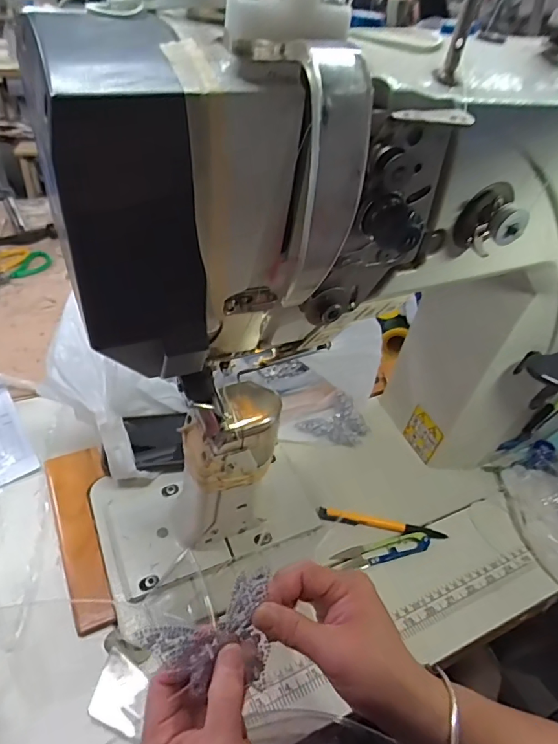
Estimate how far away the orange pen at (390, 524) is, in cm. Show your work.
Edge pixels: (316, 512), (447, 537)
True size across the line of sight: about 14.2 cm
Apparent size = sqrt((447 - 316)^2 + (537 - 512)^2) = 133 px
Focal length: about 480 px
Distance from the camera = focal length * true size / apparent size = 480 * 14.2 / 133 = 51.2 cm
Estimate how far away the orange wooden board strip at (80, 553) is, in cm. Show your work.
Edge pixels: (70, 452), (104, 628)
True size across the line of sight: about 17.9 cm
Apparent size = sqrt((104 - 70)^2 + (628 - 452)^2) = 179 px
Distance from the camera = focal length * true size / apparent size = 480 * 17.9 / 179 = 48.0 cm
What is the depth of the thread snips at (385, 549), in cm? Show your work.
Edge pixels: (326, 565), (432, 538)
True size across the line of sight: about 11.2 cm
Apparent size = sqrt((432 - 326)^2 + (565 - 538)^2) = 109 px
Distance from the camera = focal length * true size / apparent size = 480 * 11.2 / 109 = 49.3 cm
